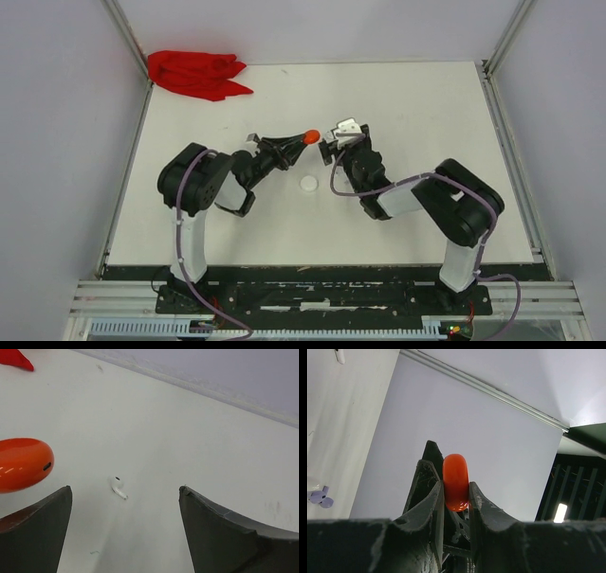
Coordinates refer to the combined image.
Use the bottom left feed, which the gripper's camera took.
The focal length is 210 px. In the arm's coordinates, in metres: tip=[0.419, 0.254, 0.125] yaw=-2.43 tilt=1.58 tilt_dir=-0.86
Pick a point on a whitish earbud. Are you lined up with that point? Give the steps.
Whitish earbud: at (118, 486)
Where the gripper would land if it went straight down: (109, 544)
Gap right in the image: about 0.007 m
Gap up in the image: about 0.074 m
Image right, in the arm's axes = (cos(yaw), sin(yaw)) = (cos(-2.43), sin(-2.43)) = (-0.757, -0.653)
Image up, in the arm's axes = (-sin(yaw), cos(yaw)) = (0.653, -0.757)
Move = gap right * image right + gap up * image up = 0.007 * (-0.757, -0.653) + 0.074 * (0.653, -0.757) = (0.043, -0.061) m
Target = tip + move = (0.419, 0.254) + (0.043, -0.061) = (0.462, 0.193) m
Distance to move = sqrt(0.043^2 + (-0.061)^2) = 0.075 m
Lined up (within 0.02 m)? 0.075 >= 0.02, so no
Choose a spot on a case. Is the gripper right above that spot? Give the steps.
Case: at (8, 465)
Where the gripper would land if it went straight down: (109, 544)
Gap right in the image: about -0.067 m
Gap up in the image: about -0.012 m (as if seen from straight overhead; perspective puts the point's pixel above the landing spot)
Image right, in the arm's axes = (cos(yaw), sin(yaw)) = (cos(-2.43), sin(-2.43)) = (-0.757, -0.653)
Image up, in the arm's axes = (-sin(yaw), cos(yaw)) = (0.653, -0.757)
Move = gap right * image right + gap up * image up = -0.067 * (-0.757, -0.653) + (-0.012) * (0.653, -0.757) = (0.043, 0.053) m
Target = tip + move = (0.419, 0.254) + (0.043, 0.053) = (0.462, 0.307) m
Distance to move = sqrt(0.043^2 + 0.053^2) = 0.068 m
Lined up (within 0.02 m)? 0.068 >= 0.02, so no
